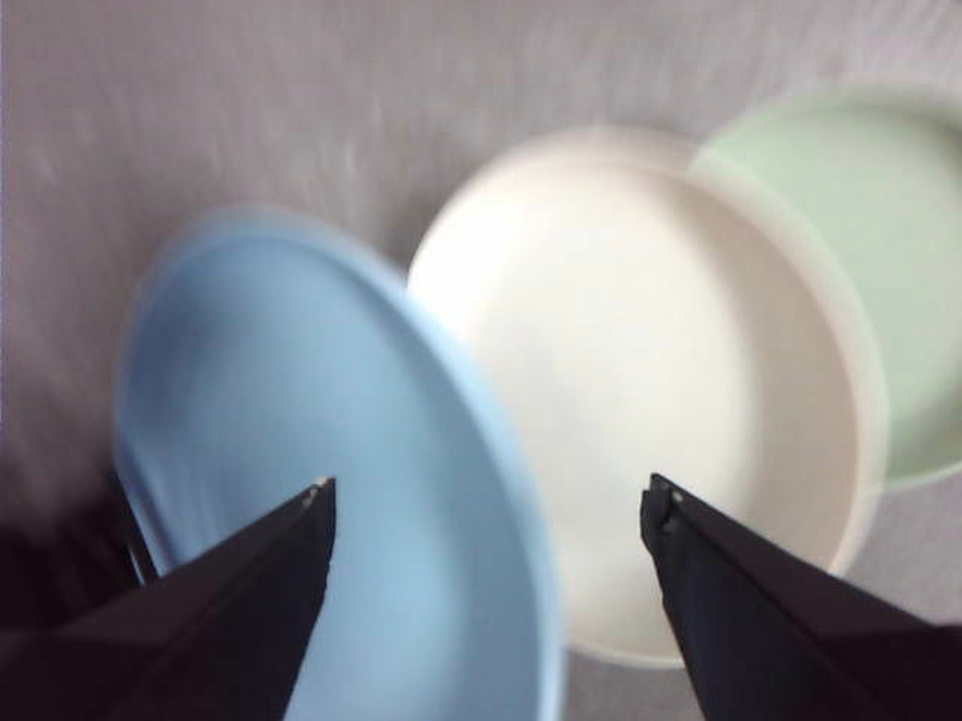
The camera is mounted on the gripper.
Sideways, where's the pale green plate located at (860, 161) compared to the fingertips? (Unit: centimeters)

right by 18 cm

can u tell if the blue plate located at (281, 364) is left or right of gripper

left

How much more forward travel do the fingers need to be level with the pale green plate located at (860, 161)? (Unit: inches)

~9 in

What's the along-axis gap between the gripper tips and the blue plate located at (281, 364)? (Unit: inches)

~4 in

